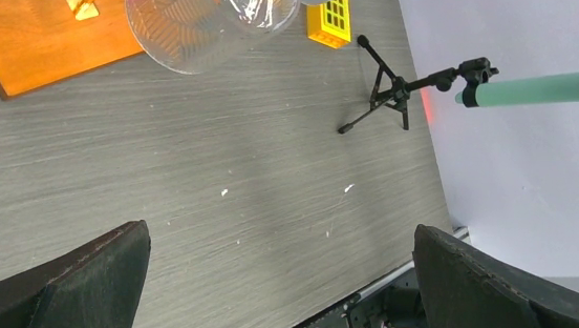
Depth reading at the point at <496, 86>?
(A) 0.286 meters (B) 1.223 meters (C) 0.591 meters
(C) 0.591 meters
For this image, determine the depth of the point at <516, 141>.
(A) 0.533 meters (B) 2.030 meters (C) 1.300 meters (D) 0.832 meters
(D) 0.832 meters
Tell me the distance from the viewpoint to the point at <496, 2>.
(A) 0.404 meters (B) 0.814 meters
(B) 0.814 meters
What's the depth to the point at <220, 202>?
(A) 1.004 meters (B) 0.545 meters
(B) 0.545 meters
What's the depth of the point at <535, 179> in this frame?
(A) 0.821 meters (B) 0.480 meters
(A) 0.821 meters
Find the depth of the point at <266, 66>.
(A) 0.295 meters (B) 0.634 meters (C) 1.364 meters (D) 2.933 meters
(B) 0.634 meters
